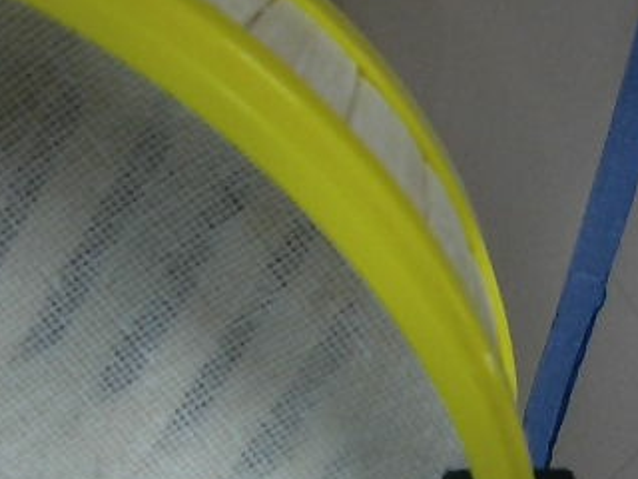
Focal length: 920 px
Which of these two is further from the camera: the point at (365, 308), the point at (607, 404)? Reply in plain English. The point at (607, 404) is more distant.
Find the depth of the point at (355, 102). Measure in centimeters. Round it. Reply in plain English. The depth is 12 cm.
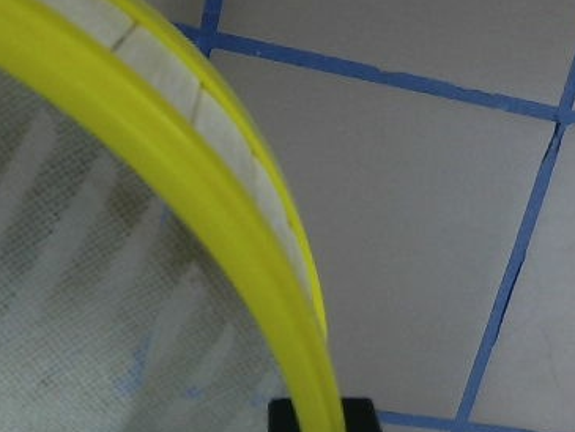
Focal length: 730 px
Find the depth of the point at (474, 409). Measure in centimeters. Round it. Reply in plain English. The depth is 55 cm.
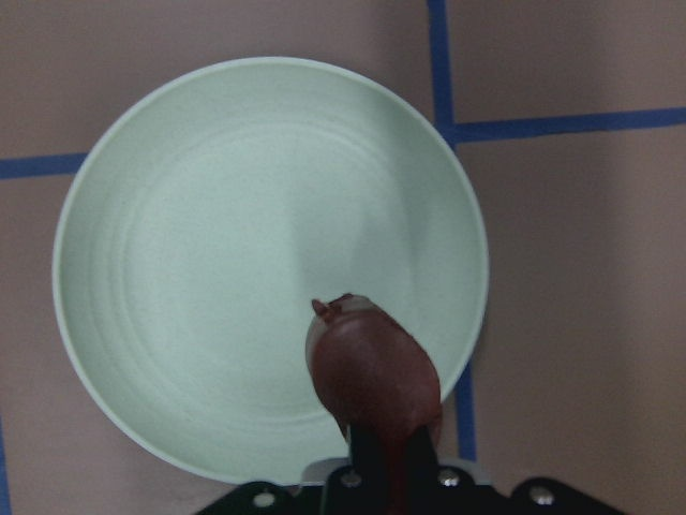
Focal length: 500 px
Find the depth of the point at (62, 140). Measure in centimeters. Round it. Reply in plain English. The depth is 24 cm.
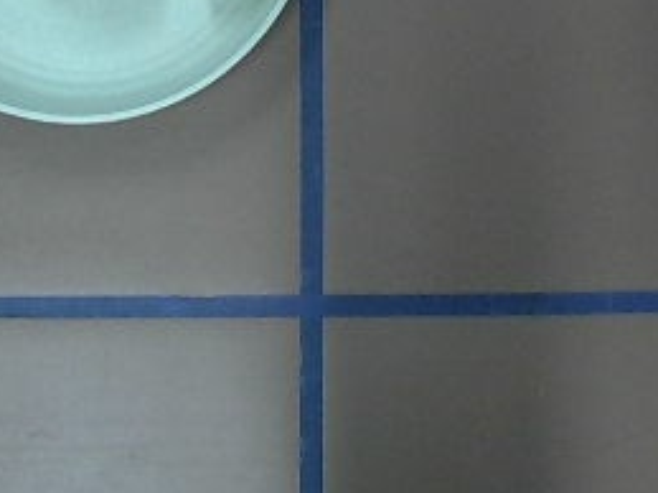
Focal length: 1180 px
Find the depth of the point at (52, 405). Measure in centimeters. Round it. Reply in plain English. The depth is 51 cm.
